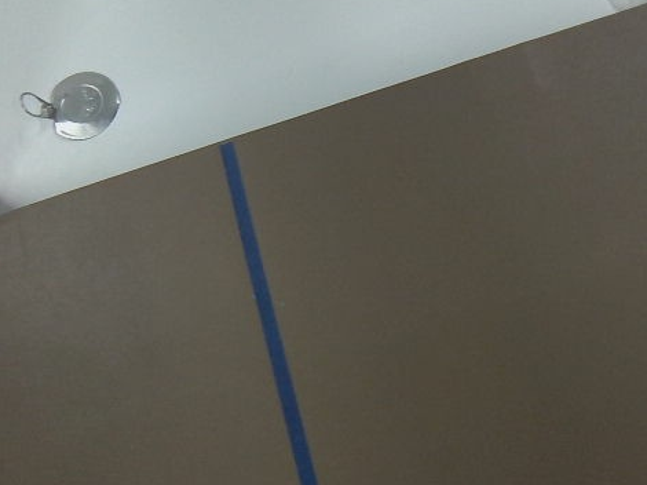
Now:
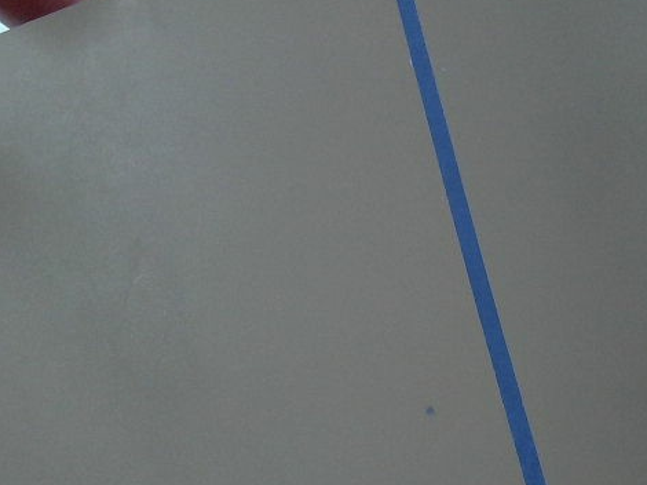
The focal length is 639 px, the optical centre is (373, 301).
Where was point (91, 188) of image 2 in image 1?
[8, 381]
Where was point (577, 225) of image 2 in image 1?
[448, 418]
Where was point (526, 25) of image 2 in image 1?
[400, 233]
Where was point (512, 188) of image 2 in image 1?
[391, 383]
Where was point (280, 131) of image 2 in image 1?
[182, 328]
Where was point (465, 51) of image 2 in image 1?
[348, 256]
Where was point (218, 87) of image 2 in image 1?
[127, 286]
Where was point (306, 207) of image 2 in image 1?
[205, 400]
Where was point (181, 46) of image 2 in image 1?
[94, 247]
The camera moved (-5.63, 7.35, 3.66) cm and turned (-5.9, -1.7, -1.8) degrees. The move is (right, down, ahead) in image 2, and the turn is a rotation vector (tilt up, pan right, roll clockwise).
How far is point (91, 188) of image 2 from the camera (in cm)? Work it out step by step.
In image 1: (8, 381)
Lens distortion: small
With the camera's turn undone = (8, 381) rotated by (5.9, 1.7, 1.8) degrees = (34, 303)
Shift in y = 303 - 188 = 115 px
Pixels from centre = 303 - 301 = 2 px
Depth = (focal length × move down - pixels from centre × move ahead) / shift = (639 × 7.35 - 2 × 3.66) / 115 = (4696.65 - 7.32) / 115 = 4689.33 / 115 = 40.8 cm
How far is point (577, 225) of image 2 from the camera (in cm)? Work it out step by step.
In image 1: (448, 418)
Lens distortion: small
With the camera's turn undone = (448, 418) rotated by (5.9, 1.7, 1.8) degrees = (463, 354)
Shift in y = 354 - 225 = 129 px
Pixels from centre = 354 - 301 = 53 px
Depth = (focal length × move down - pixels from centre × move ahead) / shift = (639 × 7.35 - 53 × 3.66) / 129 = (4696.65 - 193.98) / 129 = 4502.67 / 129 = 34.9 cm
